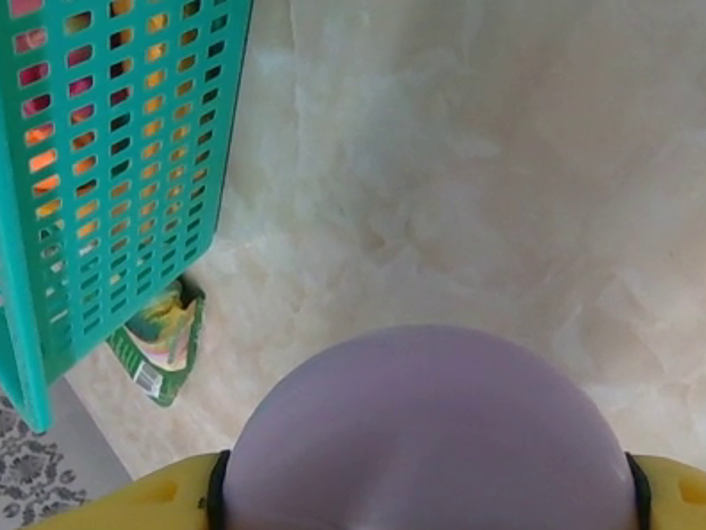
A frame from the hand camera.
the spot at 132,500 → the round lilac case at 426,479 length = 34 millimetres
the round lilac case at 426,479 depth (from camera) = 79 millimetres
the spot at 439,504 range from camera = 78 millimetres
measured depth of the spot at 291,348 = 343 millimetres
3D distance between the spot at 598,443 and the spot at 291,348 = 268 millimetres
